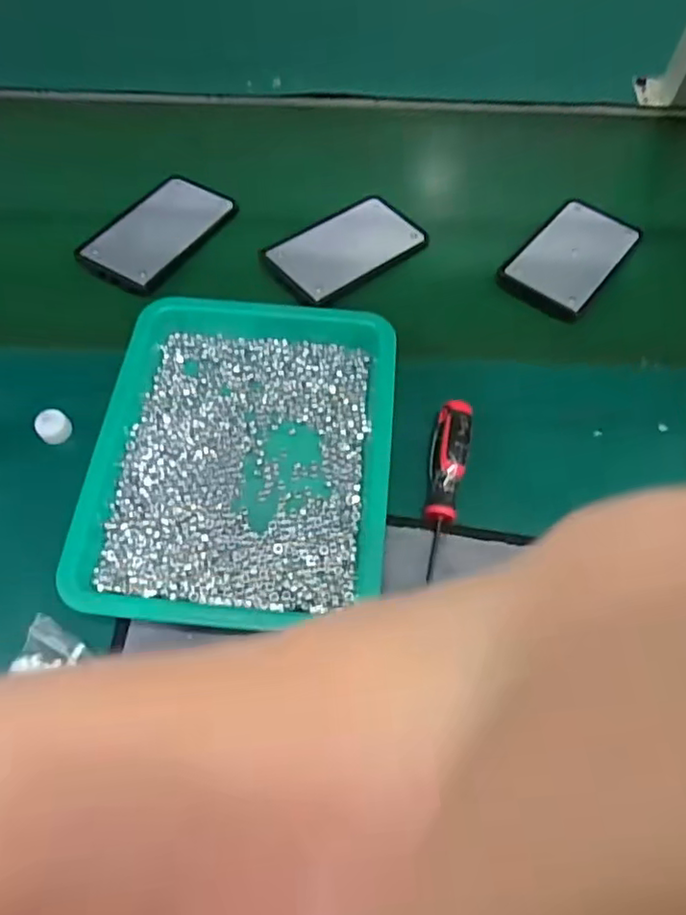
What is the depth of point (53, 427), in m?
0.40
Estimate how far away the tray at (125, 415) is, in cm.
39.8
